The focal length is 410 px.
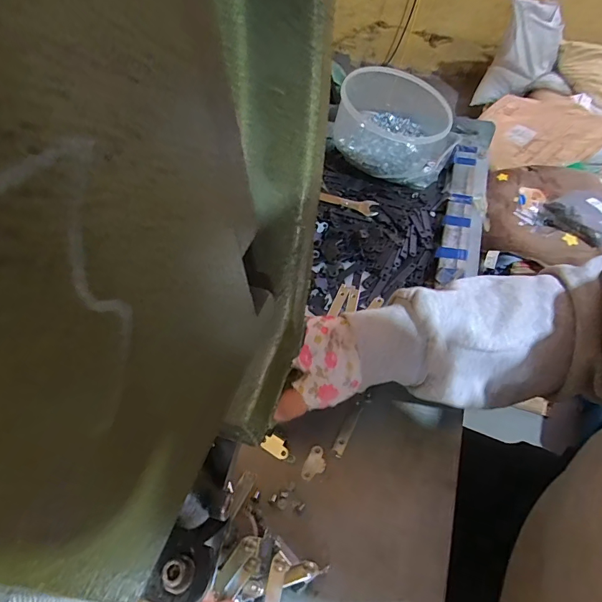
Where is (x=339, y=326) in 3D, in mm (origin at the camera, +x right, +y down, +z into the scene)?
(30, 20, 317)

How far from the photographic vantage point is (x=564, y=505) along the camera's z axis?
30.3 centimetres

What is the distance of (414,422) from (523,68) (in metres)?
2.242

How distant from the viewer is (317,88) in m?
0.137

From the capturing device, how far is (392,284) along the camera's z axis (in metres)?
0.450

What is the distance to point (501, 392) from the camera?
347mm

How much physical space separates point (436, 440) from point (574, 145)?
5.973 ft

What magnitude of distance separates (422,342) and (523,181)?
0.912 m

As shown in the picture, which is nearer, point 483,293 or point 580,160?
point 483,293

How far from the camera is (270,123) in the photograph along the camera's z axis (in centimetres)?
14.7

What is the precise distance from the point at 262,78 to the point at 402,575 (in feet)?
1.041

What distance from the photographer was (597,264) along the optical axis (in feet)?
1.099

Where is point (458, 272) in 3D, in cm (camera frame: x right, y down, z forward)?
(16.6, -3.0, 43.1)

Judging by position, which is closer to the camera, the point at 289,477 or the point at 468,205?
the point at 289,477

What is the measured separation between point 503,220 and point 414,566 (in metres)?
0.850

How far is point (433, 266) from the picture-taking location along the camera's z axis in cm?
45.9

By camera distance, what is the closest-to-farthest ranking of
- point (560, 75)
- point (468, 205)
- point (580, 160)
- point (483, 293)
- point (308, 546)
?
point (308, 546)
point (483, 293)
point (468, 205)
point (580, 160)
point (560, 75)

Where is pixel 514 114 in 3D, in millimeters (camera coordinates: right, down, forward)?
(955, -832, 1833)

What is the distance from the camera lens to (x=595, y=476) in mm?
277

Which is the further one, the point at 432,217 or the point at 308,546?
the point at 432,217

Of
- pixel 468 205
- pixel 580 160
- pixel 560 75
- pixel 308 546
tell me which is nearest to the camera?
pixel 308 546

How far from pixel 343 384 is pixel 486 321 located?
12.4 centimetres

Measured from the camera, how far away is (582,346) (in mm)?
314
